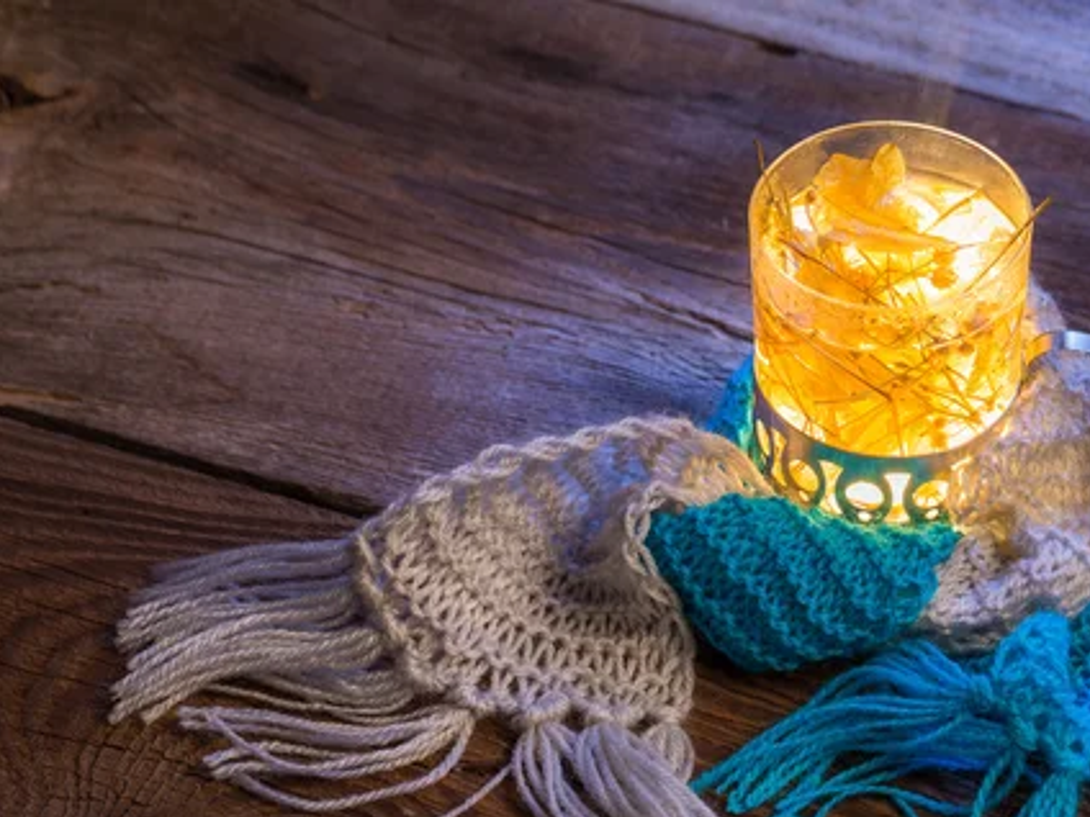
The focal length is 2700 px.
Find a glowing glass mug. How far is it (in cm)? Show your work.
Location: (888, 317)
Edges: (862, 522), (908, 127)
Size in pixels = √((908 − 862)² + (522 − 127)²) = 398 px
Physical size ≈ 10.4 cm
Depth = focal length × physical size / size in pixels = 2700 × 10.4 / 398 = 70.6 cm
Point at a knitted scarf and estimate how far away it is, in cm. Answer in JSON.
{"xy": [803, 589], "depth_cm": 68.9}
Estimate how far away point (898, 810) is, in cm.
68.6
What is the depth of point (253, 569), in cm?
71.5
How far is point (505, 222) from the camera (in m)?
0.842
